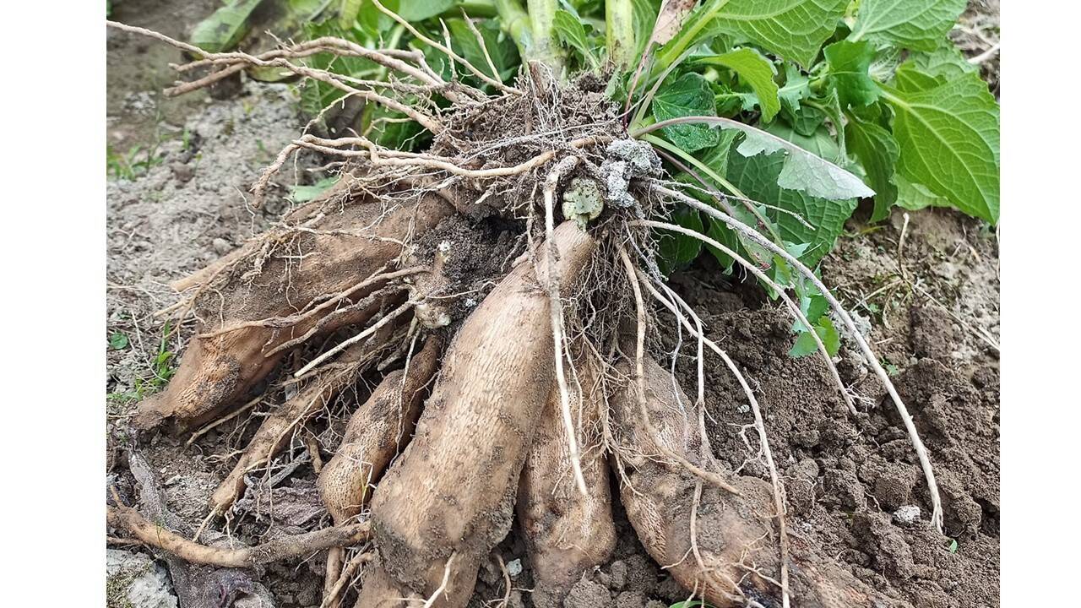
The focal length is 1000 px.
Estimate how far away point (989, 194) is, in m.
0.658
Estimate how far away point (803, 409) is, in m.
0.641
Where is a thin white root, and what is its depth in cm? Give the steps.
Location: (852, 329)
Endpoints: (660, 186), (939, 530)
Size in the image = sqrt((939 - 660)**2 + (530 - 186)**2) = 443 px
Physical size ~ 24.2 cm
Depth = focal length * physical size / size in the image = 1000 * 24.2 / 443 = 54.6 cm
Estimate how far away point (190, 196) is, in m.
0.803
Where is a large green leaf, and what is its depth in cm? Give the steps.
Location: (952, 143)
Endpoints: (899, 70), (992, 223)
Size in the image = sqrt((992 - 899)**2 + (223 - 70)**2) = 179 px
Physical size ~ 11.9 cm
Depth = focal length * physical size / size in the image = 1000 * 11.9 / 179 = 66.5 cm
